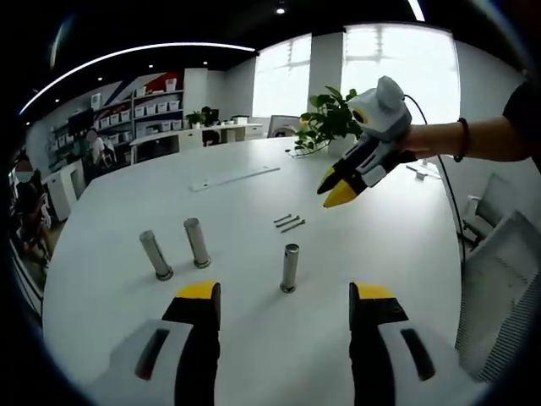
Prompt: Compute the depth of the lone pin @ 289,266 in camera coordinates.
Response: Its depth is about 0.169 m.

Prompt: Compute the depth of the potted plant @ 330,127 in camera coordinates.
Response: Its depth is about 0.733 m.

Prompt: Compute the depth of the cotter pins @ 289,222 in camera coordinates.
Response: Its depth is about 0.316 m.

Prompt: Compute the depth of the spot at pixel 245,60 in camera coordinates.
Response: Its depth is about 3.641 m.

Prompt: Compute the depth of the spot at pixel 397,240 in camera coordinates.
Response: Its depth is about 0.273 m.

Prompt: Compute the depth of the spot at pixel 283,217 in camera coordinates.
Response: Its depth is about 0.326 m.

